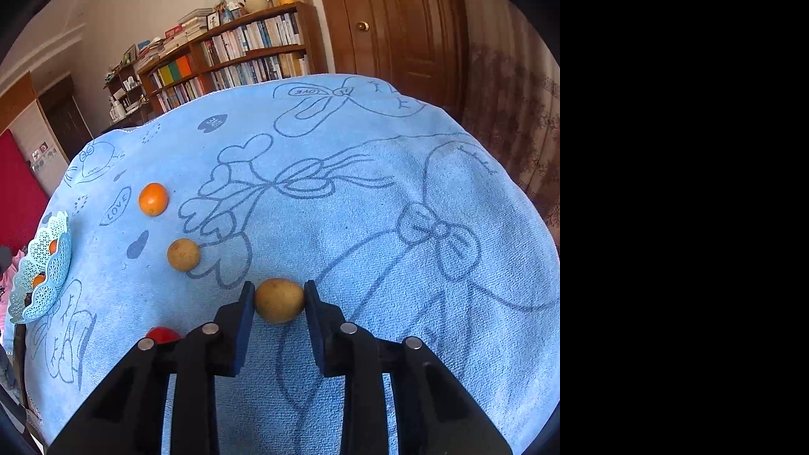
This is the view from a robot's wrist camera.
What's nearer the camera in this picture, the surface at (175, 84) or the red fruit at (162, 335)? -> red fruit at (162, 335)
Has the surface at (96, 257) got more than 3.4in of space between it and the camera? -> Yes.
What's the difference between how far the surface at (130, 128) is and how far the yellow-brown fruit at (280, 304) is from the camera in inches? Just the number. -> 15.0
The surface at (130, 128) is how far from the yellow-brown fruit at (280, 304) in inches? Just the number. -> 26.7
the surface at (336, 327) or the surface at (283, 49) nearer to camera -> surface at (336, 327)
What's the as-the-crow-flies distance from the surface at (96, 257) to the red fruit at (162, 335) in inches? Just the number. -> 7.6
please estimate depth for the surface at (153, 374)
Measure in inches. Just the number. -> 2.0
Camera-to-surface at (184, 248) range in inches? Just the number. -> 6.1
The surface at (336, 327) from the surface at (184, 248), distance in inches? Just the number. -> 4.9
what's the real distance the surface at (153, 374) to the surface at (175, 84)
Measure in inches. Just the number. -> 79.1
